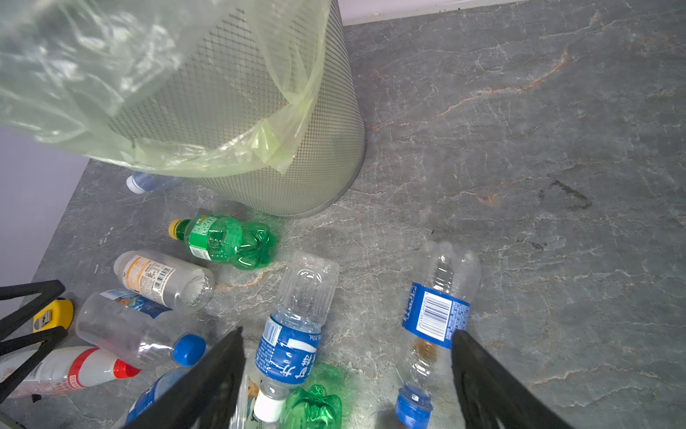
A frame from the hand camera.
Prompt: What's the distance between the gripper's fingertips and the white label at [434, 313]? (in inches)
Response: Estimated at 6 inches.

